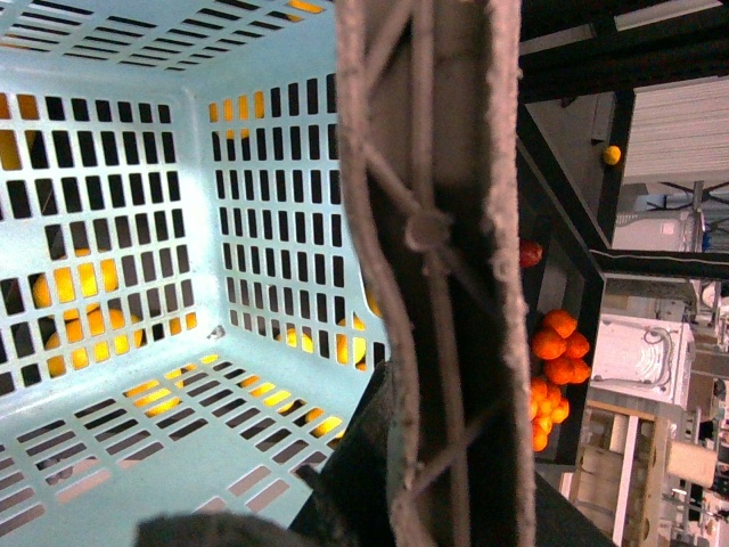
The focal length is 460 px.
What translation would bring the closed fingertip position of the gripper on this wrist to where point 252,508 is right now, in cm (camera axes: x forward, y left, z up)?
(12.5, 6.6, -9.7)

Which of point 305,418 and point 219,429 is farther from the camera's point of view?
point 305,418

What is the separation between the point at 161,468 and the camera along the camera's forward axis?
24.5cm

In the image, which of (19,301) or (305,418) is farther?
(305,418)

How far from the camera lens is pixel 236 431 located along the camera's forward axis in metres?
0.274

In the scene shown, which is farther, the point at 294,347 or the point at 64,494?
the point at 294,347

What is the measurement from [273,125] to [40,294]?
17.4 centimetres

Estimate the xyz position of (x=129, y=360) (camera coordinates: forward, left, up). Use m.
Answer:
(0.316, 0.164, -0.057)

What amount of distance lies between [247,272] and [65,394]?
13.9 centimetres

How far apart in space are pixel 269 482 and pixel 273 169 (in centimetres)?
18.4

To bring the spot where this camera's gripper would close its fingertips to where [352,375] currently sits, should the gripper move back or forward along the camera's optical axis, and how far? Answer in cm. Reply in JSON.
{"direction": "forward", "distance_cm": 19.5}

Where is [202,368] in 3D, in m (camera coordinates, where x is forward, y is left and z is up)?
(0.332, 0.118, -0.065)

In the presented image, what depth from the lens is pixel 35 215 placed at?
254 millimetres

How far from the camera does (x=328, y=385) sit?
0.307 meters

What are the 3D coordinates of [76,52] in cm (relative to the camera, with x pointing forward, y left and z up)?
(24.1, 15.4, 12.1)

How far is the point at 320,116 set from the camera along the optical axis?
263 millimetres

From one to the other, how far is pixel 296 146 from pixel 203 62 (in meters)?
0.074

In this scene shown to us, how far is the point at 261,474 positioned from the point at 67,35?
0.793 feet

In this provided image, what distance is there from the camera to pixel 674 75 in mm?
781

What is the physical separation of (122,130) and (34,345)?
5.54 inches

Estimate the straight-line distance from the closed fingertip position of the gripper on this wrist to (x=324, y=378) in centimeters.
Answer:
21.8

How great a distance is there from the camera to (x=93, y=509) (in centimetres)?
21.8

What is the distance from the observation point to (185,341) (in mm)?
346

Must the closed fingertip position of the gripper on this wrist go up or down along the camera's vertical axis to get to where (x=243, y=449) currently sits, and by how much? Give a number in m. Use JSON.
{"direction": "down", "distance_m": 0.080}

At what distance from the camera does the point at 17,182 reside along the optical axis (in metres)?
0.254
